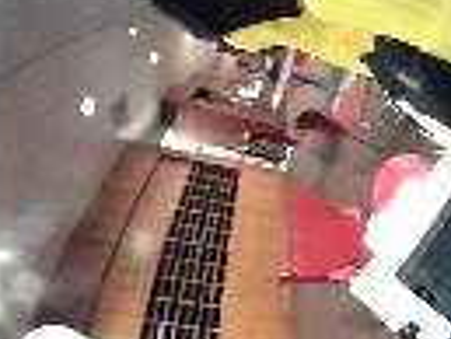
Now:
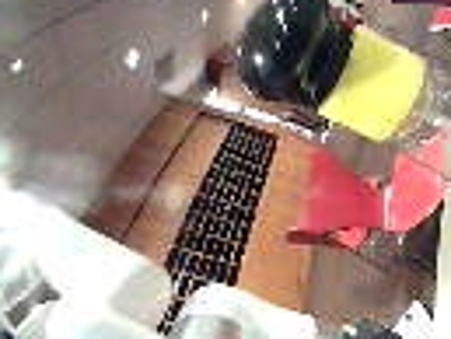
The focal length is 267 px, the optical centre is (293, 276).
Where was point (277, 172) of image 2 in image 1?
[244, 208]
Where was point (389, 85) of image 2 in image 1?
moved
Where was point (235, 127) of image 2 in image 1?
[196, 167]
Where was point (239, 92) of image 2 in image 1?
[194, 132]
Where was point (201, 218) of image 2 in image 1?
[174, 263]
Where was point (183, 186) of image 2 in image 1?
[152, 233]
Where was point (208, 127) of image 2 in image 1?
[168, 169]
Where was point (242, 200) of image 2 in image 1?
[214, 240]
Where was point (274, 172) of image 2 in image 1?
[241, 208]
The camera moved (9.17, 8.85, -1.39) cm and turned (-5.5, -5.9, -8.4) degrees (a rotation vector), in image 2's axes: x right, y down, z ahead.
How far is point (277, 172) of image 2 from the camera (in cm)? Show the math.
In image 1: (244, 208)
Lens distortion: small
Without the rotation = (244, 208) rotated by (5.5, 5.9, 8.4) degrees = (283, 176)
Disparity in x = 283 - 277 = 6 px, too small to triangulate
Depth by eye: about 381.8 cm
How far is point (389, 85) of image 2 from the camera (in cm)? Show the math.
In image 1: it moved, so can't triangulate
Depth by eye: about 6.7 cm
